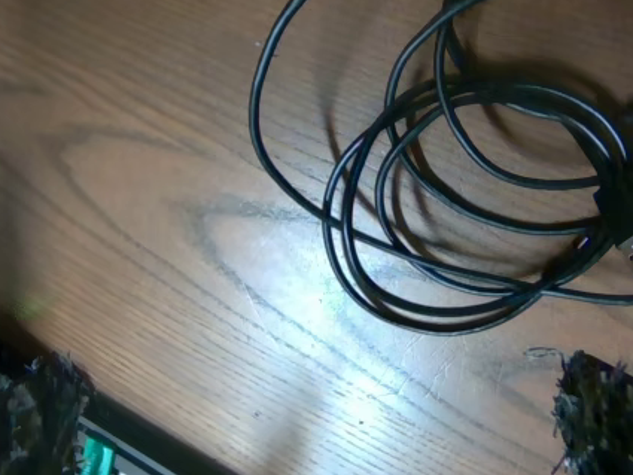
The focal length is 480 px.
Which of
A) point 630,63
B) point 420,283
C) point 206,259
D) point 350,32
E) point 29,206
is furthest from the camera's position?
point 29,206

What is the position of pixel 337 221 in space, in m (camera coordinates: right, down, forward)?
(0.011, -0.009, 0.256)

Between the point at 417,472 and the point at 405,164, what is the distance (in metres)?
0.18

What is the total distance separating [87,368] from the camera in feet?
1.17

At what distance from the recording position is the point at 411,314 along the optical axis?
10.47 inches

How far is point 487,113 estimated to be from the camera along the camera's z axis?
0.753ft

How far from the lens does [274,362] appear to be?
301 mm

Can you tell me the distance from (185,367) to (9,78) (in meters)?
0.23

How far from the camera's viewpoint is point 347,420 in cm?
29.5

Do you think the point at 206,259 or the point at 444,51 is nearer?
the point at 444,51

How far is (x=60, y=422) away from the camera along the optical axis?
0.09 meters

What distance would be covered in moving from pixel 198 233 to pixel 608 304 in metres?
0.22

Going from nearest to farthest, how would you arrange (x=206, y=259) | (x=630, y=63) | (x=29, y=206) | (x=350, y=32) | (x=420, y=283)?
(x=630, y=63), (x=350, y=32), (x=420, y=283), (x=206, y=259), (x=29, y=206)

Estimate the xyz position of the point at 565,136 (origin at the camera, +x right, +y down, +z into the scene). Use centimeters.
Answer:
(11.4, -4.6, 22.2)

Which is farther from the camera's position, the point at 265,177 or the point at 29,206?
the point at 29,206

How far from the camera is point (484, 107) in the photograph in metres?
0.23

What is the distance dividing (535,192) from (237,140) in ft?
0.52

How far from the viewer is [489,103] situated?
0.22 metres

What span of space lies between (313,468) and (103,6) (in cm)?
31.2

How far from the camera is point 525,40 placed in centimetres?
21.7

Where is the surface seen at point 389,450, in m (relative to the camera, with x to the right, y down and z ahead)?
(0.043, 0.127, 0.291)

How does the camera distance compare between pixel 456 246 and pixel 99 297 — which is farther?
pixel 99 297

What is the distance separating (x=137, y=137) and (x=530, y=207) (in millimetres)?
225
